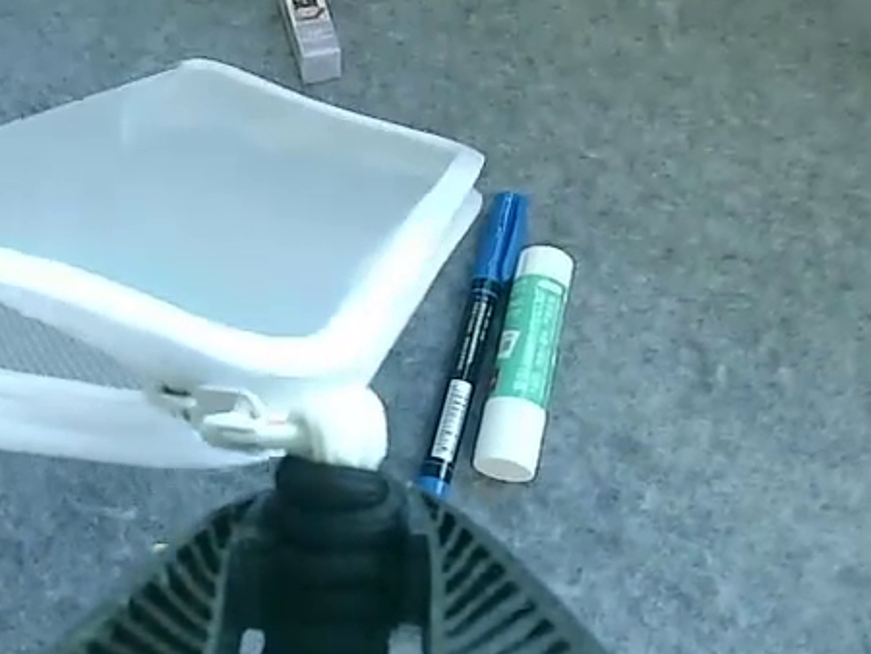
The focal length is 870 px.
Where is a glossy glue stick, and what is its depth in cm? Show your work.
Position in the image: (506, 449)
Endpoints: (496, 357), (554, 369)
Size in the image = sqrt((554 - 496)^2 + (369 - 357)^2) = 59 px
Actual size: about 2.0 cm
Distance from the camera = focal length * actual size / size in the image = 870 * 2.0 / 59 = 29.5 cm
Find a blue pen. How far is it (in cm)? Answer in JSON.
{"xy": [502, 246], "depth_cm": 31.8}
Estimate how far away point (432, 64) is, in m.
0.364
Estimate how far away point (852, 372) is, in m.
0.305
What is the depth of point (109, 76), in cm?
35.5
